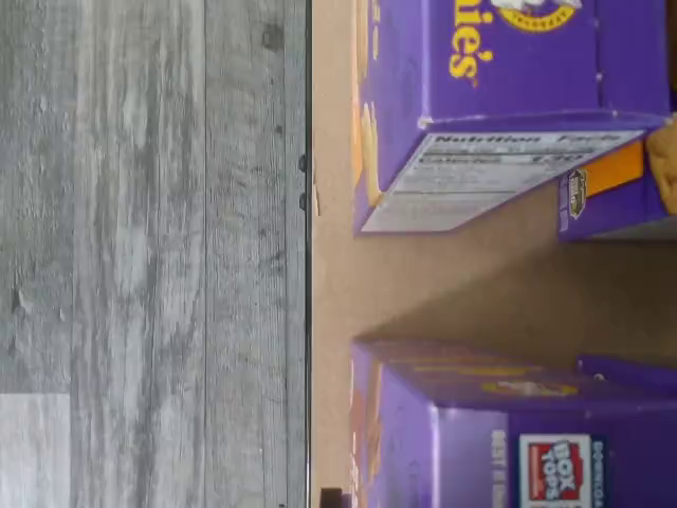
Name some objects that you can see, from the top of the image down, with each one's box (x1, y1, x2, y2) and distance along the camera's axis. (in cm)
- purple cracker box: [352, 0, 670, 233]; 11.4 cm
- purple cracker box: [350, 342, 677, 508]; 11.2 cm

